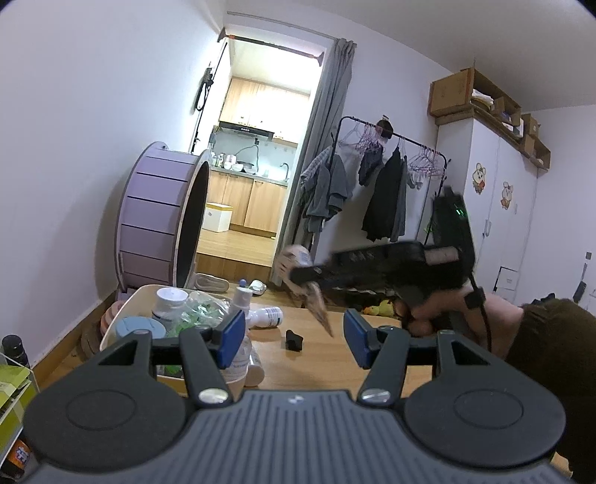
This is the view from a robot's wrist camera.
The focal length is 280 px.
Give the depth of the cone wrapper @ (311, 294) relative to the camera.
The cone wrapper @ (311, 294) has a depth from the camera of 30 centimeters.
In terms of distance from the camera, does the purple wheel @ (160, 220) exceed the spray bottle @ (241, 298)?
yes
Checking: how far is the spray bottle @ (241, 298) from the purple wheel @ (160, 220)?
As the crow flies, the spray bottle @ (241, 298) to the purple wheel @ (160, 220) is 94 centimeters.
what depth is the cream basket @ (130, 309) at
Looking through the camera, the cream basket @ (130, 309) is about 28 centimeters away.
What's the z-distance of the table @ (320, 357) from the camera?
The distance from the camera to the table @ (320, 357) comes out to 41 centimeters.
how far apart the cream basket @ (130, 309) and the table @ (320, 357)
Measured in 3D, the distance from the cream basket @ (130, 309) to the table @ (320, 357) is 28 centimeters.
The cone wrapper @ (311, 294) from point (248, 127), distance?
Taking depth into account, the cone wrapper @ (311, 294) and point (248, 127) are 378 centimeters apart.
The white bottle @ (268, 317) is how far from the camera?
The distance from the camera to the white bottle @ (268, 317) is 45 centimeters.
